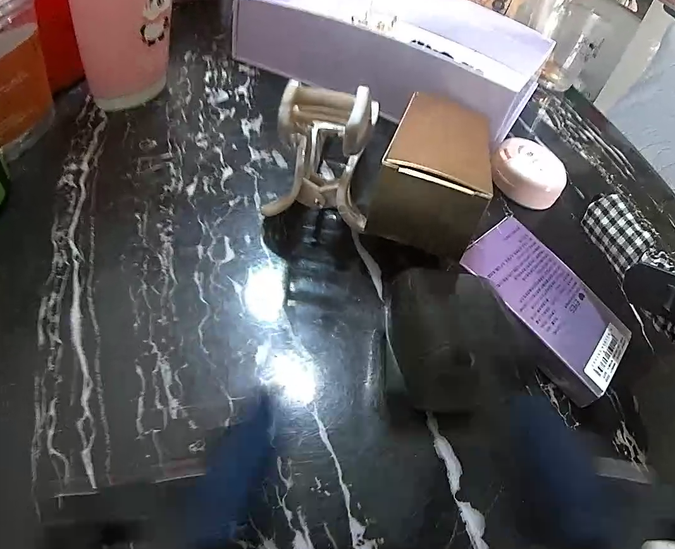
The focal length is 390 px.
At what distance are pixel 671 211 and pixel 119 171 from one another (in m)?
0.439

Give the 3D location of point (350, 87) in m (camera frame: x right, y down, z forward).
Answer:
(0.006, -0.129, 0.247)

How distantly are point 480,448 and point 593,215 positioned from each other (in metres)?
0.116

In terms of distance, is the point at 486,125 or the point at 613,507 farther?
the point at 486,125

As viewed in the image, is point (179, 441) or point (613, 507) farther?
point (179, 441)

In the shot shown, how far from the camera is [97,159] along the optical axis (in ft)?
0.643

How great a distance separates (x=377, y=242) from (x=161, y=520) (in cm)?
14.8

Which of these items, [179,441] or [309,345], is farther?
[309,345]

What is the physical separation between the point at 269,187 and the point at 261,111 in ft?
0.248

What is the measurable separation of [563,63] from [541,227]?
0.862 ft

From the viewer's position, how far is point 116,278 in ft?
0.504

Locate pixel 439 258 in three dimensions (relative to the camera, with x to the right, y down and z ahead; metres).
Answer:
(0.048, -0.008, 0.179)

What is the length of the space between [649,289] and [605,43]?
7.775 ft

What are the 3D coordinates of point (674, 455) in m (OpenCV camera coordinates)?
(0.170, 0.095, 0.128)

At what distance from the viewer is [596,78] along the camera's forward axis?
5.411 ft

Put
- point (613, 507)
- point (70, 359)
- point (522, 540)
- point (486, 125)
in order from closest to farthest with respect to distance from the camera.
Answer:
point (613, 507) → point (522, 540) → point (70, 359) → point (486, 125)

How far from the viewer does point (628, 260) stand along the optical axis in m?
0.134

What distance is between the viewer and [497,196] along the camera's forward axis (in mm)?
218

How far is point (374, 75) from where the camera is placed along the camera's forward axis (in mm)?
231

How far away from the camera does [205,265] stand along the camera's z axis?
6.44 inches

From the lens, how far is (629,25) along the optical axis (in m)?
1.340

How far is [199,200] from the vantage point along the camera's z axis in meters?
0.185

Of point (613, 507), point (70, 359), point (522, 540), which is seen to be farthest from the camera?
point (70, 359)
